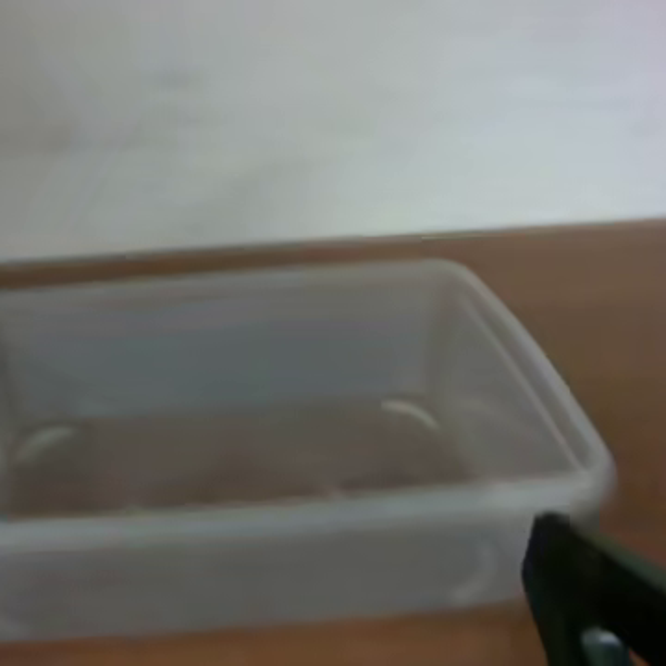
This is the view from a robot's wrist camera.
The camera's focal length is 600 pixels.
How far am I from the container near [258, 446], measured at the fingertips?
About 299 mm straight-line.
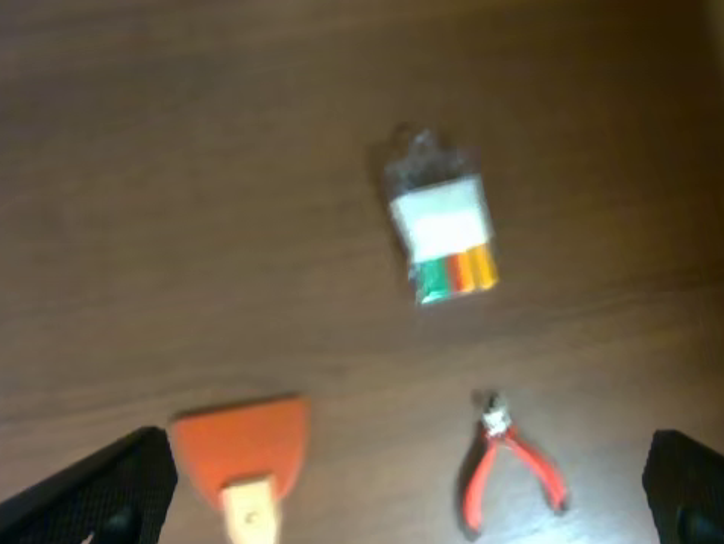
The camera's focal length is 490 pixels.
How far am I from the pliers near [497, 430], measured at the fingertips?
About 309 mm straight-line.
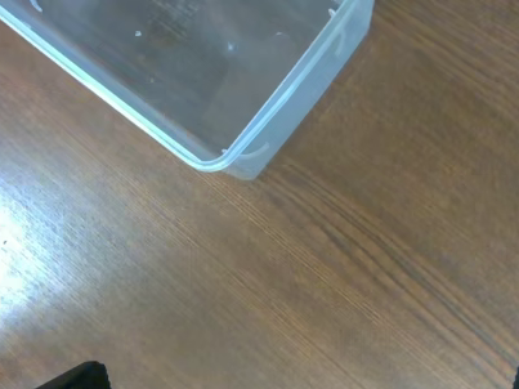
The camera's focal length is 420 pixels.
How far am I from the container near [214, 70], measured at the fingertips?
About 320 mm straight-line.
